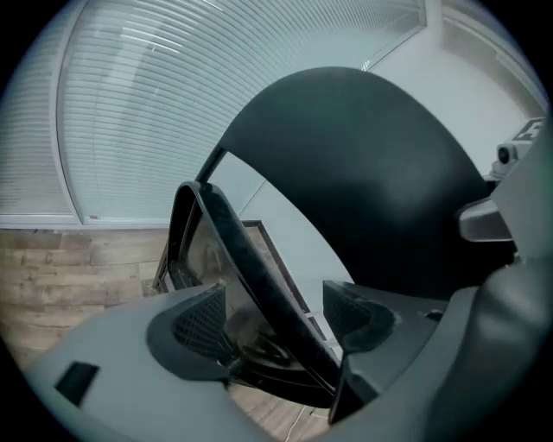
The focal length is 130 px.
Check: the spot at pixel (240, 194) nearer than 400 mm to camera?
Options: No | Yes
No
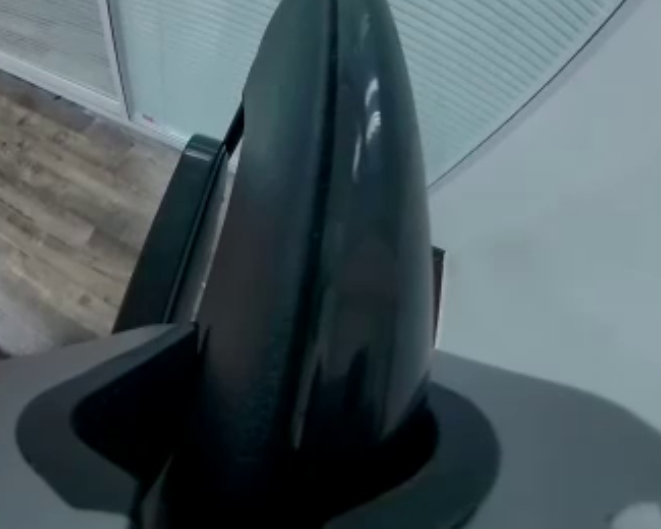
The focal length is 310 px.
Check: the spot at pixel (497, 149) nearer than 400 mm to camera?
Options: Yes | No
No
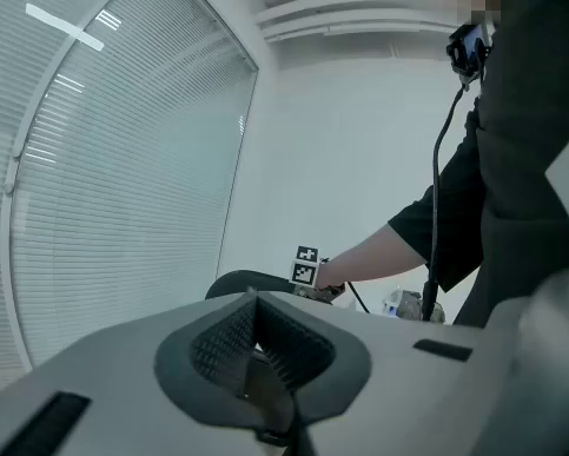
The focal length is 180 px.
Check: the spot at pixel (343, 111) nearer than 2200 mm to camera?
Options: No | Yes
Yes
